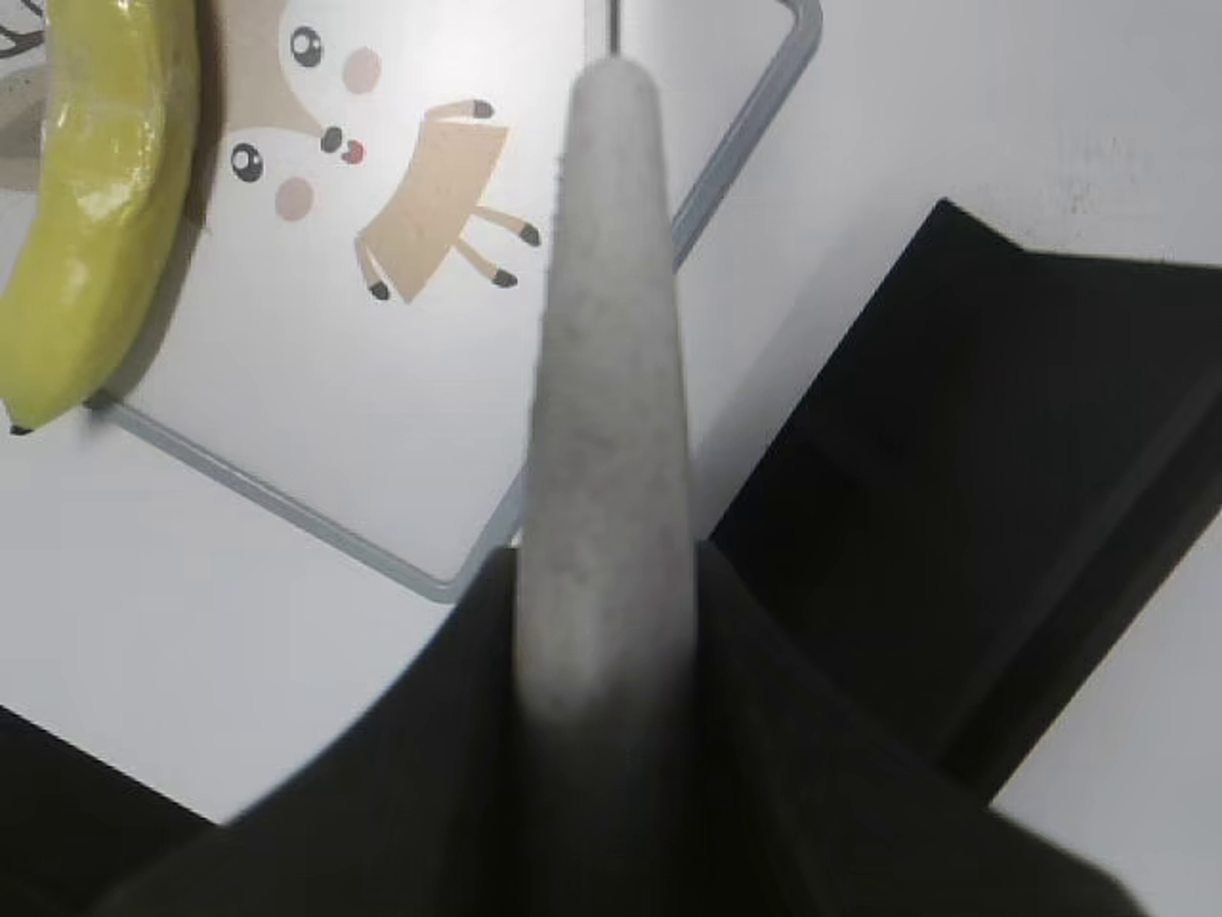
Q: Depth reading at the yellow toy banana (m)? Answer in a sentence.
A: The camera depth at the yellow toy banana is 0.250 meters.
